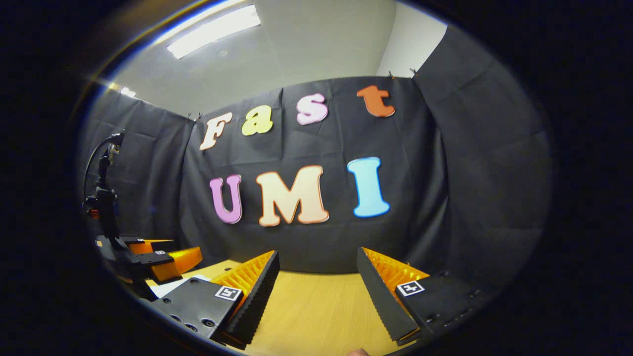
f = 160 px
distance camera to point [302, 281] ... 639mm
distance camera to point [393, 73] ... 1366mm
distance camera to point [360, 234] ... 695mm
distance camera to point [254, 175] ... 823mm
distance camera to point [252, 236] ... 773mm
